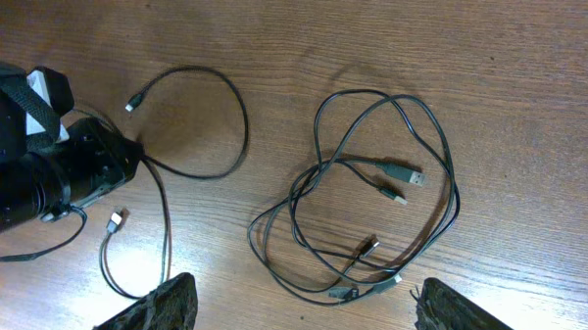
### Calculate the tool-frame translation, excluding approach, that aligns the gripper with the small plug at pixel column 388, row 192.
To center the small plug at pixel column 388, row 192 on the tool axis, the gripper moves 78 mm to the right and 79 mm down.

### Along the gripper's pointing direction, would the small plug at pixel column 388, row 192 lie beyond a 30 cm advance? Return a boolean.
False

